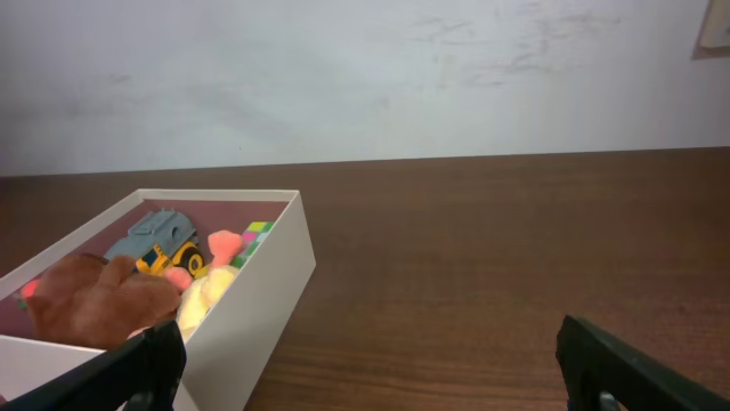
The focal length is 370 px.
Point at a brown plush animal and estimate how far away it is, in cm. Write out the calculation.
Position in the image: (95, 301)
Edges: (28, 298), (177, 306)
Size in pixels = √((177 - 28)² + (306 - 298)²) = 149 px
Physical size ≈ 11.2 cm
Distance from the camera = focal length × physical size / size in pixels = 370 × 11.2 / 149 = 27.8 cm
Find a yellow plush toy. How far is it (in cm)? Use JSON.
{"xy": [203, 292], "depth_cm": 27.5}
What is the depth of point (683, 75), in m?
0.503
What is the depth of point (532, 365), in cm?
27.0
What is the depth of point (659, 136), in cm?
54.5
